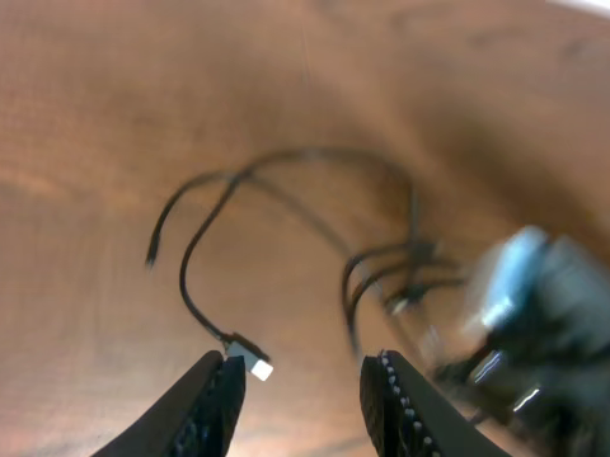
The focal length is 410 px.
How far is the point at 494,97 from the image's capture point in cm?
48.1

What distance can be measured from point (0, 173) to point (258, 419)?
11.45 inches

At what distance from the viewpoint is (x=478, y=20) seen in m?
0.501

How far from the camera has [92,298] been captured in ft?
1.074

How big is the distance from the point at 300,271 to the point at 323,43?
0.800 feet

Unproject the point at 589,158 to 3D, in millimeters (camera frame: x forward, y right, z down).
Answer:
(497, 345, -86)

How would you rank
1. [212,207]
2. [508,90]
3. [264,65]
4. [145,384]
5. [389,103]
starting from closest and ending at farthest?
[145,384] → [212,207] → [264,65] → [389,103] → [508,90]

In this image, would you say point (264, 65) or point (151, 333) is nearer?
point (151, 333)

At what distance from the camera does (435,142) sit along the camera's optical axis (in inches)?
17.50

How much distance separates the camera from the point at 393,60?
0.456 meters

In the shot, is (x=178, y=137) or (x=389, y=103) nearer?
(x=178, y=137)

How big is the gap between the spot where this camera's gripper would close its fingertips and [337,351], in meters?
0.285

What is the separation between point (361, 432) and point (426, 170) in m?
0.262

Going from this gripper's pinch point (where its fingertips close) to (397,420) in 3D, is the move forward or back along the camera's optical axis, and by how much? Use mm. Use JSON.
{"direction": "back", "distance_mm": 19}

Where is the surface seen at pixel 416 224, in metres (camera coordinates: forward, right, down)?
(0.417, 0.112, -0.004)

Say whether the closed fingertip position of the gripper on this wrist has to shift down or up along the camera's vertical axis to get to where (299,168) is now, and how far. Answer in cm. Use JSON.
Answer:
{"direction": "up", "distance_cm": 9.2}

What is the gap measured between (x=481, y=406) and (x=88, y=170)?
13.35 inches

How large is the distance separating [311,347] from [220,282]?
0.322ft

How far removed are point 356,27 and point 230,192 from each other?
0.783 feet

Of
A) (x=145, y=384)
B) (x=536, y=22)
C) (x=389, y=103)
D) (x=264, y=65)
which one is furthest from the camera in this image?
(x=536, y=22)

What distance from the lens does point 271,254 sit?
372mm

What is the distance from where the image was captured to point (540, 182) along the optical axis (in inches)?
18.51

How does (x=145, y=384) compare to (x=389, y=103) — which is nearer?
(x=145, y=384)

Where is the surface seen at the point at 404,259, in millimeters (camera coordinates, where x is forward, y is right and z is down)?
(404, 98, 30)

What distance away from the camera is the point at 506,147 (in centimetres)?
46.8

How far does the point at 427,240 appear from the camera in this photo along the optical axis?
416 mm

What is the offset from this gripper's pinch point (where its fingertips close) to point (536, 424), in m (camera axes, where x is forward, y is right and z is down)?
(0.091, 0.107, 0.055)
